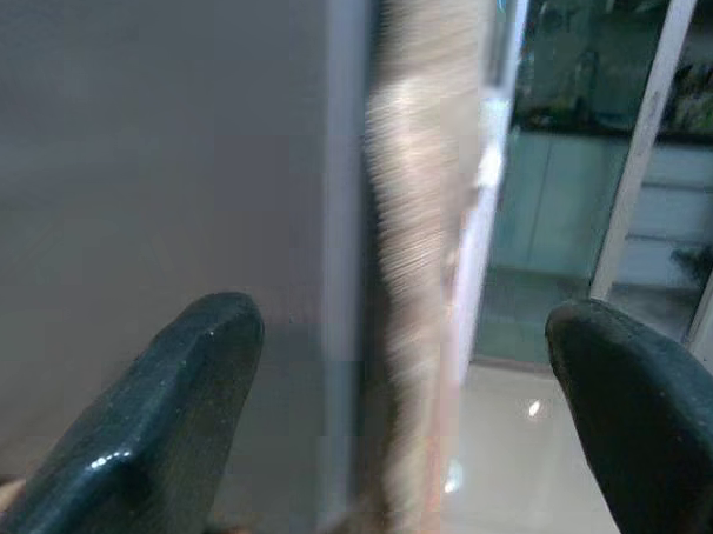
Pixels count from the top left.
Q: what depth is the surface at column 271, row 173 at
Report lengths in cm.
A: The surface at column 271, row 173 sits about 19.2 centimetres away.
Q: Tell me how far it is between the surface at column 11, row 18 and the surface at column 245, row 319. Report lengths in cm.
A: It comes to 17.8 centimetres.
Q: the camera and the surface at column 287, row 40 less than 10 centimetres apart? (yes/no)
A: No
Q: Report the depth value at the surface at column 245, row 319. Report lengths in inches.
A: Close to 3.6 inches.
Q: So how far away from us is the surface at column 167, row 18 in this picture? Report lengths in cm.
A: It's about 17.3 centimetres away.
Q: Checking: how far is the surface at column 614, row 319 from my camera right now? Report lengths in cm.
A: 8.2 centimetres.
